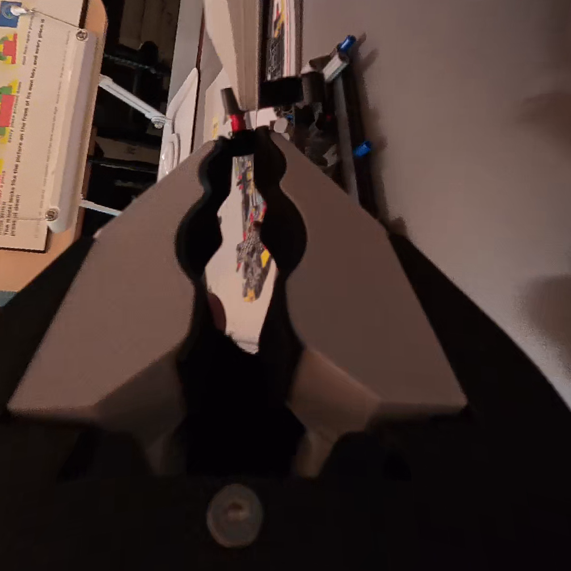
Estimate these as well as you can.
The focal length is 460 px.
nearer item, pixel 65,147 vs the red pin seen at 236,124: The red pin seen at 236,124
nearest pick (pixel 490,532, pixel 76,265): Pixel 490,532
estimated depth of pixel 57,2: 17 inches
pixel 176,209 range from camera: 4 inches
